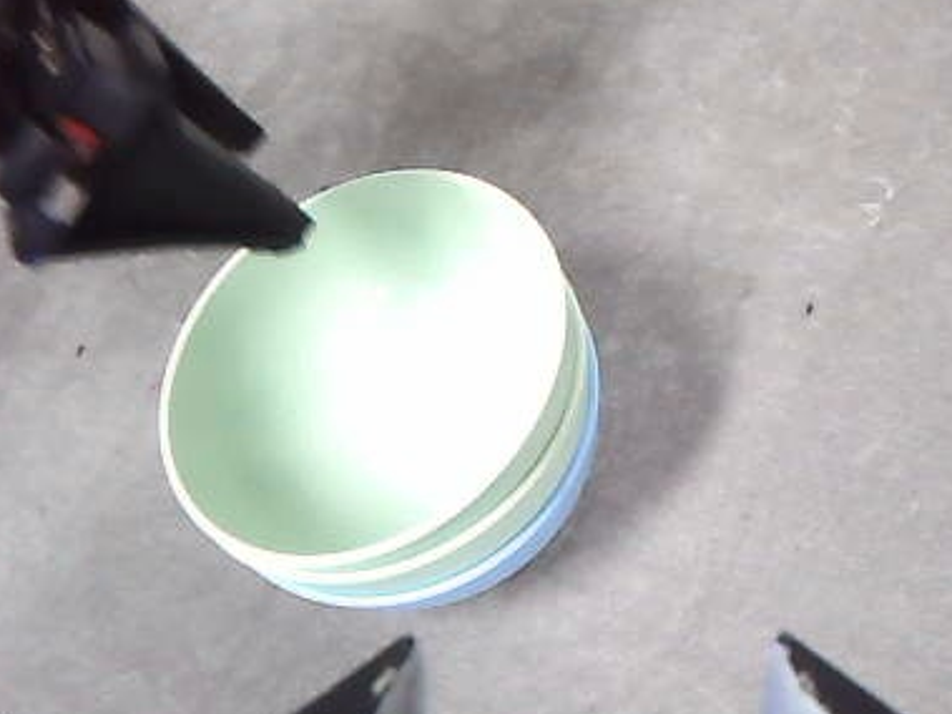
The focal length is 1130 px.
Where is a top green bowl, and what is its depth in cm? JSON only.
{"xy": [362, 375], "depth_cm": 39.9}
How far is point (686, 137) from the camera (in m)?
0.457
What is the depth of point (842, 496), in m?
0.382
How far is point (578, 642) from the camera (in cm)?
38.1
